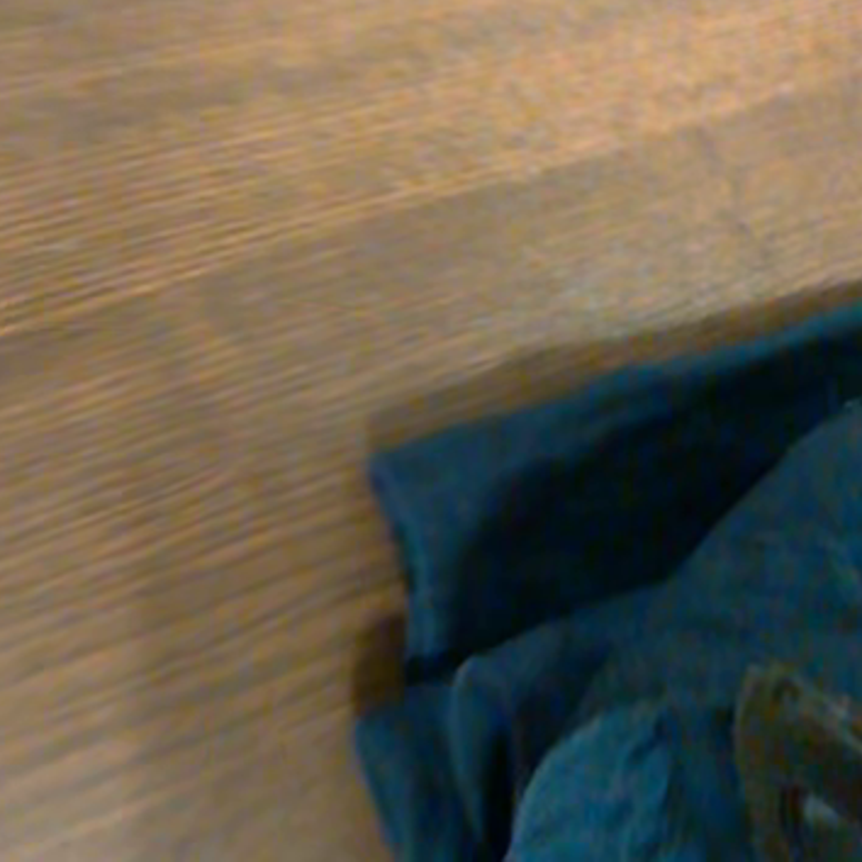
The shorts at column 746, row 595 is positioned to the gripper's right.
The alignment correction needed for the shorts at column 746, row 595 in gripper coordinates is 7.5 centimeters right and 2.2 centimeters down.
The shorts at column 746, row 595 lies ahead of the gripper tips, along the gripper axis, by 4.9 centimeters.
